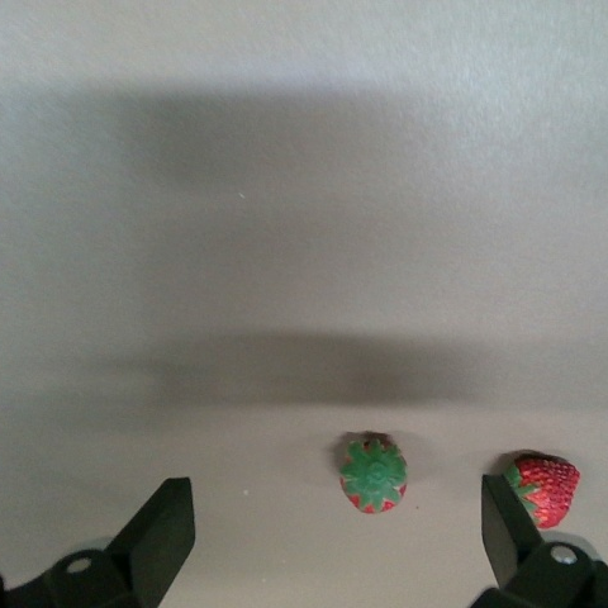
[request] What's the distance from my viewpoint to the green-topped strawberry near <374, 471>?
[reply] About 22 centimeters.
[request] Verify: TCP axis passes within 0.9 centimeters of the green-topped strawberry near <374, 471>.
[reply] No.
